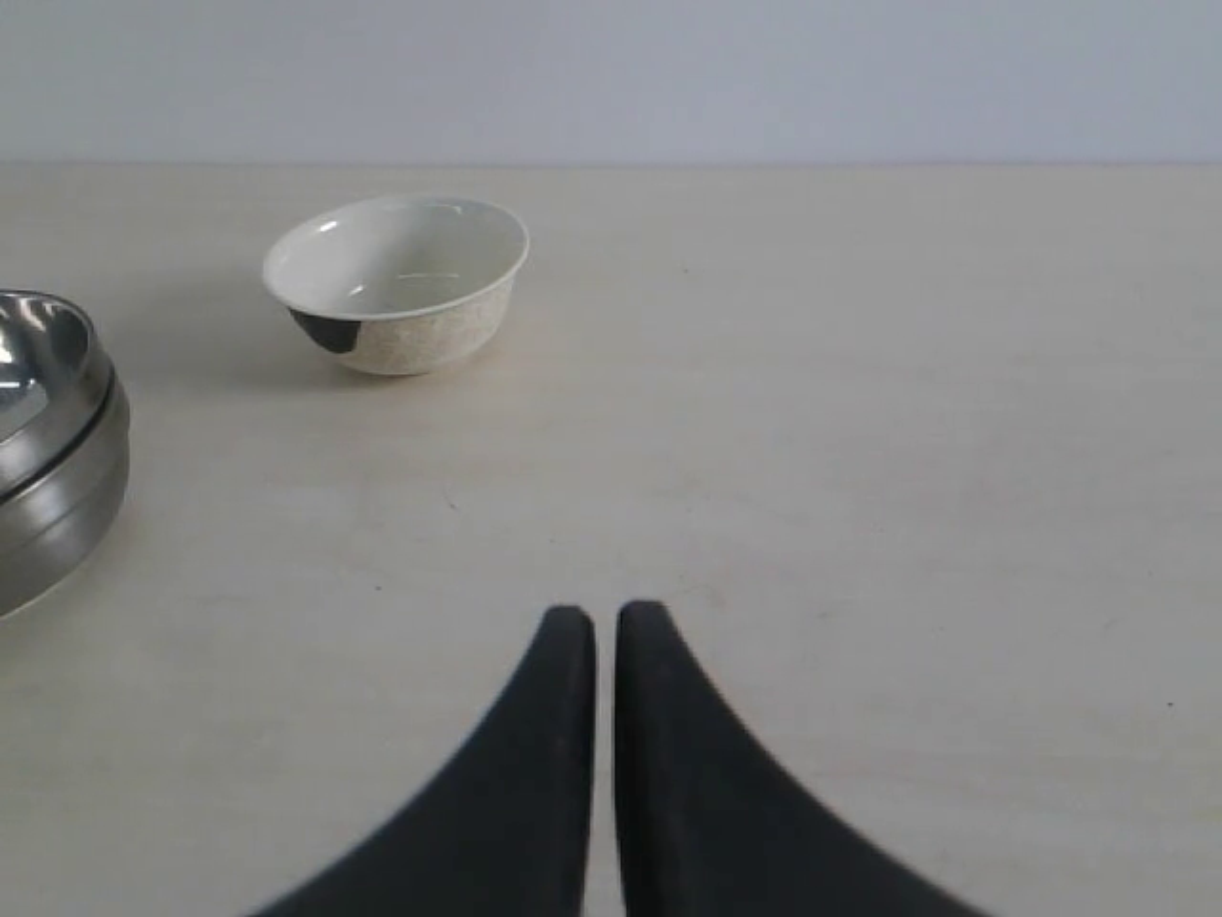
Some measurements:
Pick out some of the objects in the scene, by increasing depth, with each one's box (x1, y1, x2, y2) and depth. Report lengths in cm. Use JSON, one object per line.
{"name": "silver metal bowl", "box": [0, 292, 130, 615], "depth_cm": 32.2}
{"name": "white bowl", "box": [263, 197, 529, 374], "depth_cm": 50.1}

